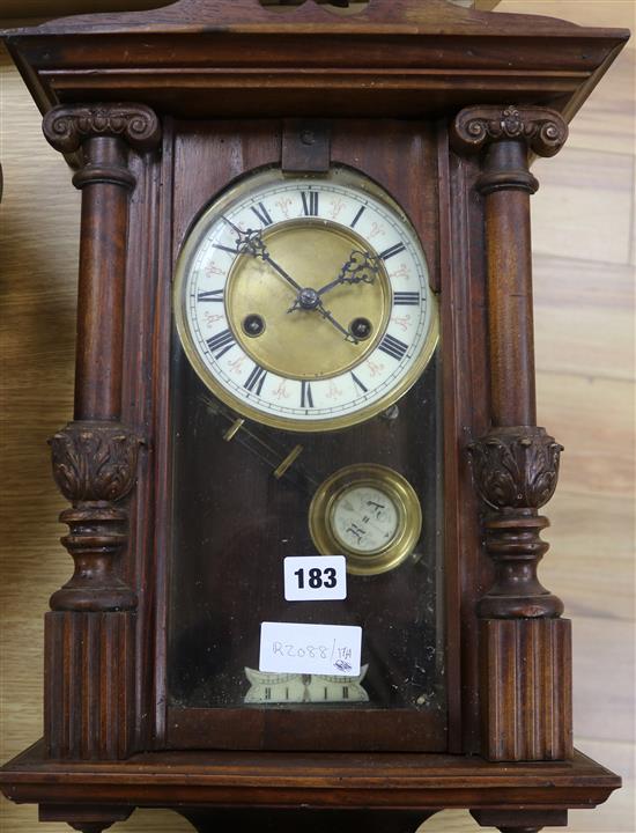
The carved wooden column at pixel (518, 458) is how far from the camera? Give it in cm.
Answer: 95.7
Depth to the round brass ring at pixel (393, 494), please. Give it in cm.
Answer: 99.4
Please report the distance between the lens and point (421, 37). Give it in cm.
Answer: 97.6
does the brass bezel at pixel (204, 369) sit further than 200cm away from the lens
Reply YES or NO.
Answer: NO.
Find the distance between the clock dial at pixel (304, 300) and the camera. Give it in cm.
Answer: 100.7
